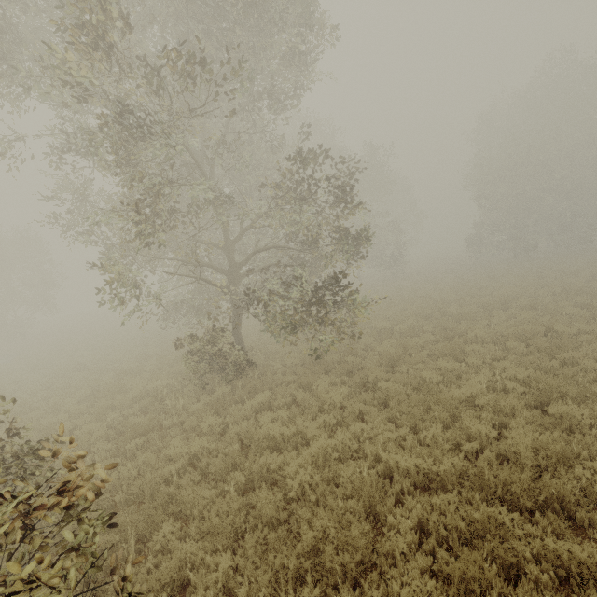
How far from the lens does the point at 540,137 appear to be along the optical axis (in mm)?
28688

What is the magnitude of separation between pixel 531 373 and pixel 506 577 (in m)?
5.56

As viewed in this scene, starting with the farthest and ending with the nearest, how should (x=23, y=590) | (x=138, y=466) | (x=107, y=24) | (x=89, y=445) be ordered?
(x=89, y=445), (x=138, y=466), (x=107, y=24), (x=23, y=590)

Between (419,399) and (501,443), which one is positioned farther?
(419,399)

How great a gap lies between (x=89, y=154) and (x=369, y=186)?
1021 inches

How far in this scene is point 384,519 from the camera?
16.2 ft

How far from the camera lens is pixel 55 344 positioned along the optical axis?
26.1 meters

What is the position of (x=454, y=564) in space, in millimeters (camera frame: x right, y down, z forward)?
(1894, 3229, 3619)

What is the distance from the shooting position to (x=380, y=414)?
757 cm

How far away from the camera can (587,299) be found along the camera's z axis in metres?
14.0

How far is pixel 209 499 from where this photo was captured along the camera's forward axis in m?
5.71

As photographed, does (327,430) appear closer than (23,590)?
No

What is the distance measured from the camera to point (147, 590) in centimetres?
421

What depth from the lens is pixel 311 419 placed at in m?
8.27

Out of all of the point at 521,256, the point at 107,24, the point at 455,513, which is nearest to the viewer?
the point at 455,513

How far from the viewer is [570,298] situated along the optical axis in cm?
1461

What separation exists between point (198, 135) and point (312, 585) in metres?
16.6

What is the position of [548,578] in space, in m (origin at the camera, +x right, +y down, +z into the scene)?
(3.10, 3.49, 3.71)

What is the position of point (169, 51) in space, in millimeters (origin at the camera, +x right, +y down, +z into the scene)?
(-2634, -5030, 6086)

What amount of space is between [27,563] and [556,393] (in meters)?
10.0

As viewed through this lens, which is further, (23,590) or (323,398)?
(323,398)

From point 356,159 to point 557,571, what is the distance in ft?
105
